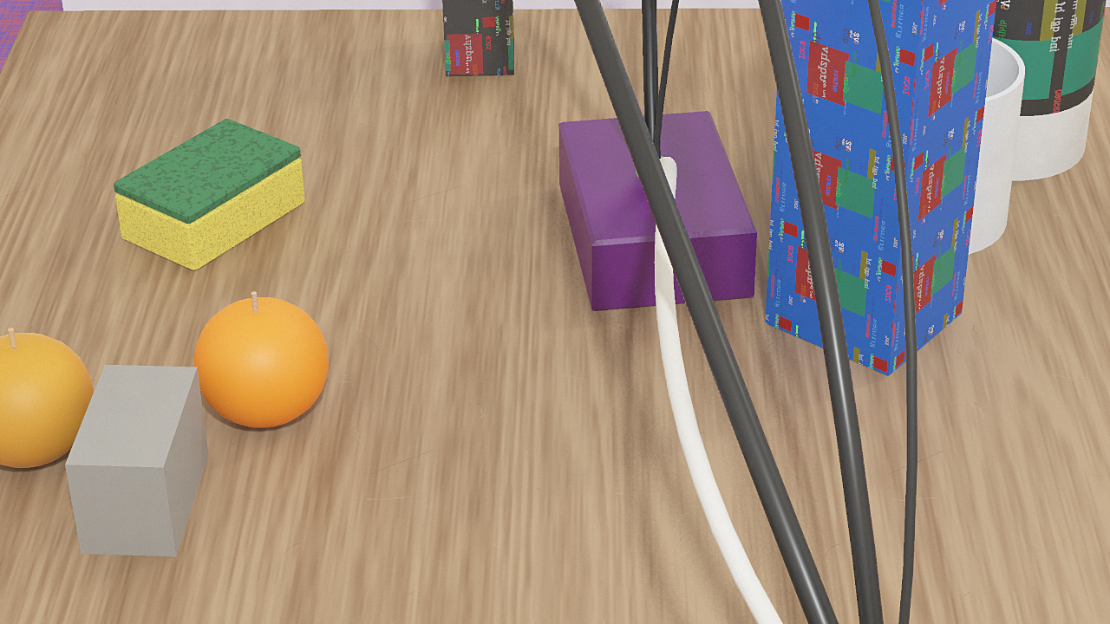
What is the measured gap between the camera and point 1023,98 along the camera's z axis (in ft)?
3.81

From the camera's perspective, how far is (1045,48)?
1145 mm

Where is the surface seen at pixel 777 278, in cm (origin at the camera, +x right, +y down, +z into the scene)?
(10.7, -1.6, 106.1)

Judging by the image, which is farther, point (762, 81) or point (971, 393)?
point (762, 81)

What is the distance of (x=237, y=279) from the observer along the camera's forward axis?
112.0cm

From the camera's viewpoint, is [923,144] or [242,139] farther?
[242,139]

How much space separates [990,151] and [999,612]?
0.28m

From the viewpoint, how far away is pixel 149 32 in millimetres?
1348

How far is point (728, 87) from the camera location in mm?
1281

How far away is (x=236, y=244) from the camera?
1144 mm

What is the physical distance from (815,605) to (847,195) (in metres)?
0.33

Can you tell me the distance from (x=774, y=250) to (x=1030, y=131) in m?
0.20

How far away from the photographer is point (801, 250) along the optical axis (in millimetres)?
1042

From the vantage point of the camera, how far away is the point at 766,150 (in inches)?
48.04

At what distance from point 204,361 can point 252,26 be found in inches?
16.28

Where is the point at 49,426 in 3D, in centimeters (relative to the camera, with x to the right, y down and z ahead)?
(-22.2, 5.1, 96.6)

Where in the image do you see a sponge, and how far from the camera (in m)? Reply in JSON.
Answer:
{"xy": [209, 193], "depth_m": 1.122}

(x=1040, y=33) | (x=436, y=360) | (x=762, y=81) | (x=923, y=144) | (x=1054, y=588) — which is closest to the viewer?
(x=1054, y=588)
